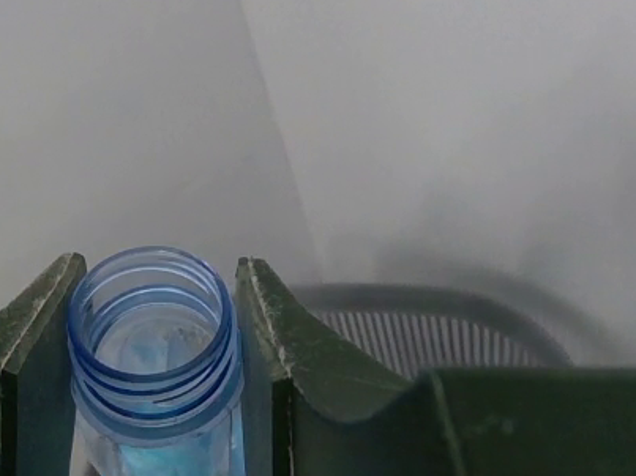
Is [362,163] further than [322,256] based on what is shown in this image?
No

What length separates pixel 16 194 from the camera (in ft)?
1.494

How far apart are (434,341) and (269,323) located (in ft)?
1.114

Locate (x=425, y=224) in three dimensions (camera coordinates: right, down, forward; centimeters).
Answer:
(6.9, -1.0, 48.2)

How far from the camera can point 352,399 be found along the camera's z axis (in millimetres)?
76

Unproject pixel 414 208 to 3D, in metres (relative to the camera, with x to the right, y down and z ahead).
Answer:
(0.062, -0.020, 0.481)

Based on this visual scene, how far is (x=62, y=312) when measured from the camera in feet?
0.362

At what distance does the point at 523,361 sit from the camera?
39.0 centimetres

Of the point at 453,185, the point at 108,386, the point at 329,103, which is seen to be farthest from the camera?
the point at 329,103

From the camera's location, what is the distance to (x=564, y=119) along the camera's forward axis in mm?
331

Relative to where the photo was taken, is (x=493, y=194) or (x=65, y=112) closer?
(x=493, y=194)

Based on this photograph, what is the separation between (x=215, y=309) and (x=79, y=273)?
0.091ft

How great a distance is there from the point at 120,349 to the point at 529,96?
0.869 ft

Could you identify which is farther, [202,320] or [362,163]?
[362,163]

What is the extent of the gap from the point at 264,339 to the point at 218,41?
0.441m

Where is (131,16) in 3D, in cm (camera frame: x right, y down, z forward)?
(-12.8, -15.3, 44.9)

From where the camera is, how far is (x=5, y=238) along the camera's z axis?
0.465 metres

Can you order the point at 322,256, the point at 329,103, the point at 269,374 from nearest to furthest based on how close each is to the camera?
the point at 269,374, the point at 329,103, the point at 322,256

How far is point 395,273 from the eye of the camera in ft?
1.844

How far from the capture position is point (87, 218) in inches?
19.68

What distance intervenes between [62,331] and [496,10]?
0.894 feet

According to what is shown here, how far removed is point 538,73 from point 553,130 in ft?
0.097

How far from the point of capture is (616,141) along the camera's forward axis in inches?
12.47
